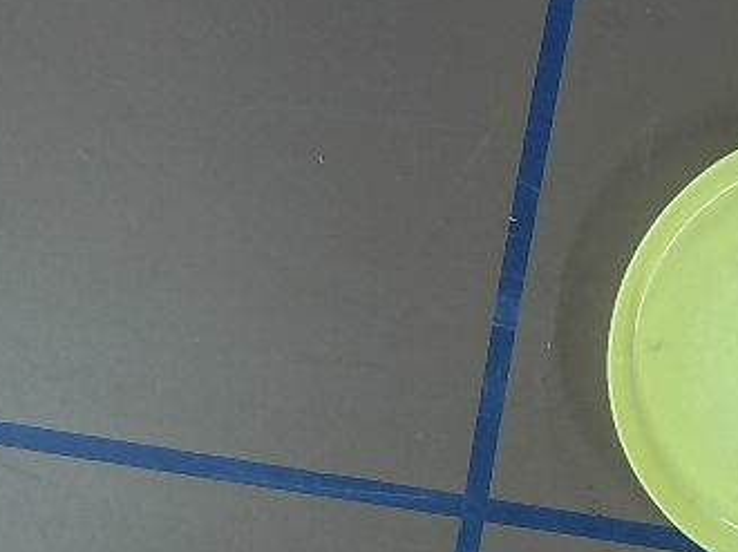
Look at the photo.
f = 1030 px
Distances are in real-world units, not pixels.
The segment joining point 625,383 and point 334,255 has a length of 4.9 in.
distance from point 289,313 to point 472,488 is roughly 4.0 in
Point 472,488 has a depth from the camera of 16.4 in.
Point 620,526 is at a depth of 16.2 in.
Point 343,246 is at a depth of 16.3 in.
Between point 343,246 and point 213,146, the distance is 2.5 in.
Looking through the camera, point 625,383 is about 15.7 in away.
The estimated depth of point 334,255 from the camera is 16.3 in.
